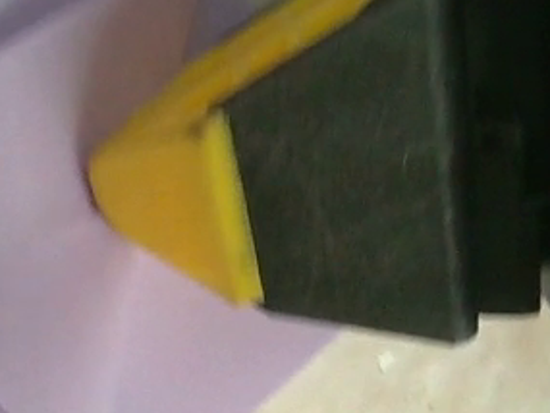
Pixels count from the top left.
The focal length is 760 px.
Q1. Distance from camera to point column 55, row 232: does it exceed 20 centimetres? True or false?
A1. False.

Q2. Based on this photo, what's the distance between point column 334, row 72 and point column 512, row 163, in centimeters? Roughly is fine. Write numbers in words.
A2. Three centimetres.

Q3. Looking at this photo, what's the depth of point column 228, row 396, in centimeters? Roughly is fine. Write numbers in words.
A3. Seventeen centimetres.

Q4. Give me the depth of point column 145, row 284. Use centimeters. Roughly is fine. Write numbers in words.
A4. Fifteen centimetres.

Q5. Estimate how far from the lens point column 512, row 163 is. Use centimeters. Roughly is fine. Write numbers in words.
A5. Twelve centimetres.

